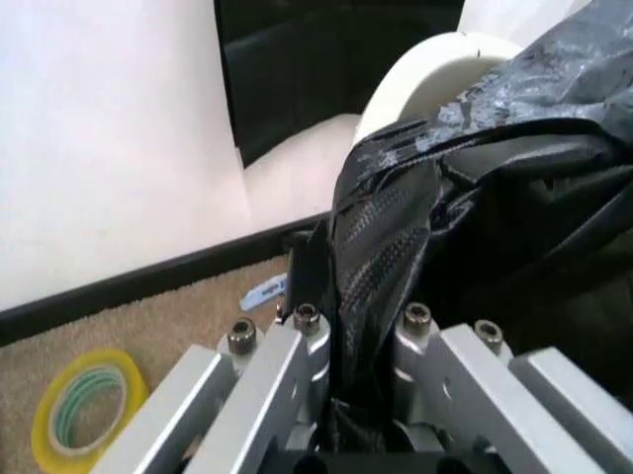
> Give the depth of the small label at (263, 292) relative to the camera.
21.9 in.
> Please report the distance between the lens and the point at (64, 434).
15.8 in.
> Is it the case that the point at (46, 82) is closer to the camera than the point at (573, 29)?
No.
> If I'm looking through this camera, how far away is the point at (25, 248)?
16.0 in.
